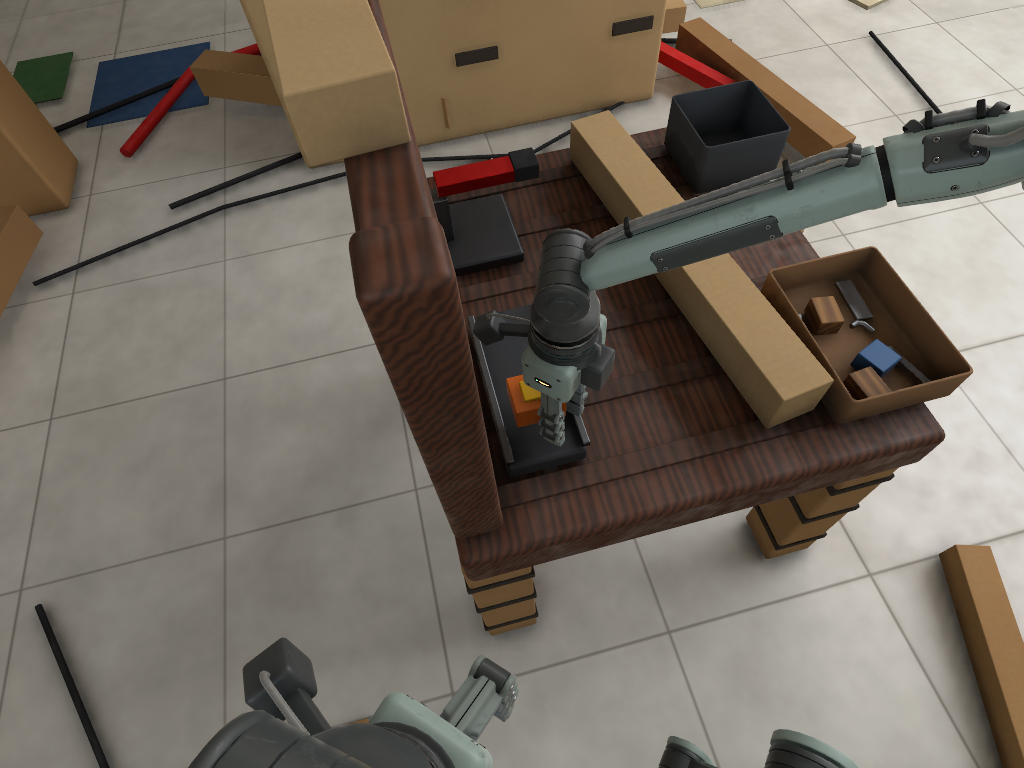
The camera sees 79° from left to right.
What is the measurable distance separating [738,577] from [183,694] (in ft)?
3.40

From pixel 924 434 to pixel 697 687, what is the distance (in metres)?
0.59

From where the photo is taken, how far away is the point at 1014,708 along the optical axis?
98.1 cm

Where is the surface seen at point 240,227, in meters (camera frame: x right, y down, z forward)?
(-0.769, -0.443, 1.753)

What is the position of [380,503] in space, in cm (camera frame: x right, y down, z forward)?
(-27.3, 24.8, 128.7)

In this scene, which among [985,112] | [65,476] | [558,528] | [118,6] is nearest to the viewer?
[985,112]

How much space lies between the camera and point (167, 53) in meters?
2.25

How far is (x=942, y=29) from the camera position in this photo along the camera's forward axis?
6.829 feet

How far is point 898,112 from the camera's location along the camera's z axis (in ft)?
6.12

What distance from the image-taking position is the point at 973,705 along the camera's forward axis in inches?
40.85

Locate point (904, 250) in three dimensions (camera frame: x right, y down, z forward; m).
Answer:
(0.998, -0.340, 1.575)

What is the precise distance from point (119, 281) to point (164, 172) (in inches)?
17.40

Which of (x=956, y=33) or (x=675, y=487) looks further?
(x=956, y=33)

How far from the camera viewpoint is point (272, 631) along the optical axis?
45.76 inches

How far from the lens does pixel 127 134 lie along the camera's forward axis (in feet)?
6.61

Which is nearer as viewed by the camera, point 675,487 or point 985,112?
point 985,112

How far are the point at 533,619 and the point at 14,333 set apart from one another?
1505mm

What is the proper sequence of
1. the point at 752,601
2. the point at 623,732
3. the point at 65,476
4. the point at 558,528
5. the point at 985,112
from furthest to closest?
the point at 65,476
the point at 752,601
the point at 623,732
the point at 558,528
the point at 985,112

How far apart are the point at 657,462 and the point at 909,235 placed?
1290mm

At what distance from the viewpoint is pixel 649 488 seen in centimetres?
74.5

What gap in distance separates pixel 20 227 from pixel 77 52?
3.635 feet

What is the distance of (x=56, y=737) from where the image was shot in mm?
1087

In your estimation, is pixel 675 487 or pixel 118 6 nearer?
pixel 675 487
